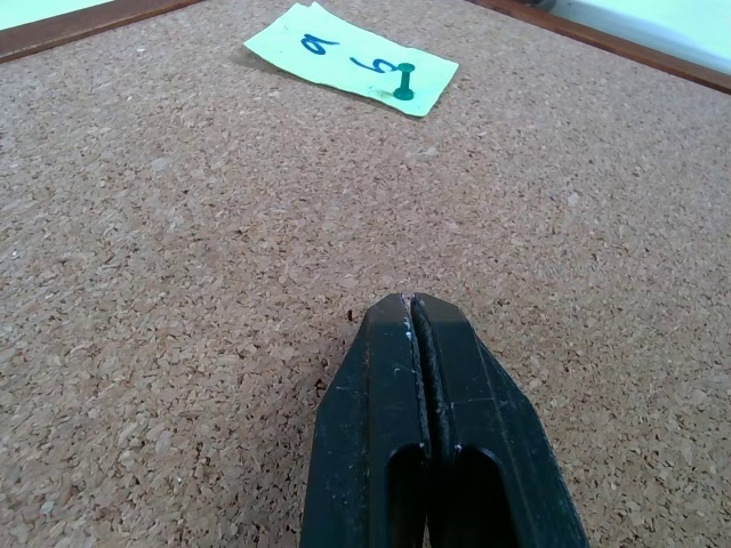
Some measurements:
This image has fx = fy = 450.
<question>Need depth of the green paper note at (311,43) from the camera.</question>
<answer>About 191 mm</answer>
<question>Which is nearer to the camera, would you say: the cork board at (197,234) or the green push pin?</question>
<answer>The cork board</answer>
